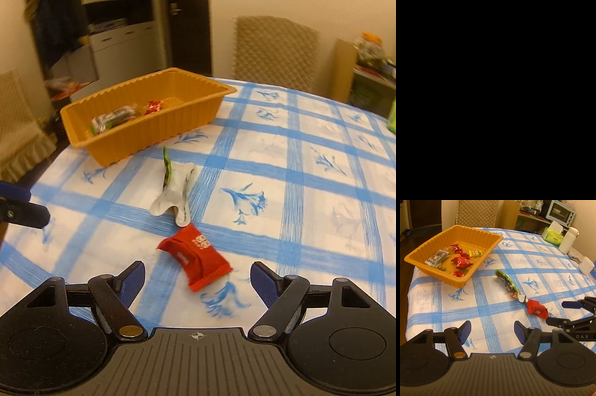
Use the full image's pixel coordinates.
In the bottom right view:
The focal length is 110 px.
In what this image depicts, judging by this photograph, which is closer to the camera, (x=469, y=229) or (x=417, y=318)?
(x=417, y=318)

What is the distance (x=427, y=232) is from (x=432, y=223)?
0.401 meters

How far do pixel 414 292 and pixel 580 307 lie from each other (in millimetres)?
426

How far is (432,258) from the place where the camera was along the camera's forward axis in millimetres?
294

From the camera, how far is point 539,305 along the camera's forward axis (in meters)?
0.266

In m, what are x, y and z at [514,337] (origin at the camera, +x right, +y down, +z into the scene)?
(0.038, 0.088, 0.236)

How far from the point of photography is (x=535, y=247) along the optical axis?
0.518 metres

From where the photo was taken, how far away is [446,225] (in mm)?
1062

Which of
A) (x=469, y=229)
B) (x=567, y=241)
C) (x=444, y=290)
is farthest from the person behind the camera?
(x=567, y=241)

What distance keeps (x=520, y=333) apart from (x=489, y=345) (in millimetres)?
127

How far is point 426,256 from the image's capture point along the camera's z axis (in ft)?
0.950

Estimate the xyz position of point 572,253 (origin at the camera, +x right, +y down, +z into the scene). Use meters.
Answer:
(0.485, -0.279, 0.568)

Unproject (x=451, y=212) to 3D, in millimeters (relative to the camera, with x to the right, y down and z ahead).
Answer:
(-531, -989, 939)

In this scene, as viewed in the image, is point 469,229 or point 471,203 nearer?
point 469,229

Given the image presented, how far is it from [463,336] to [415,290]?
0.250 metres

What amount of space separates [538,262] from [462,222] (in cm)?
95.2

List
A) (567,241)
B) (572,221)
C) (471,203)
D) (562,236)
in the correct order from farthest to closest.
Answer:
1. (572,221)
2. (471,203)
3. (562,236)
4. (567,241)

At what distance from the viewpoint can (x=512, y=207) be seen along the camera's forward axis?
2.842 feet

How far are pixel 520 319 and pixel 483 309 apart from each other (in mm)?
92

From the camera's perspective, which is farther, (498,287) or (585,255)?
(585,255)

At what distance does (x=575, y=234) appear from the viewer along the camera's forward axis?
46.7cm

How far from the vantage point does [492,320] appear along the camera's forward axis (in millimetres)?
249

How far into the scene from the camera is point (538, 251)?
1.629 feet
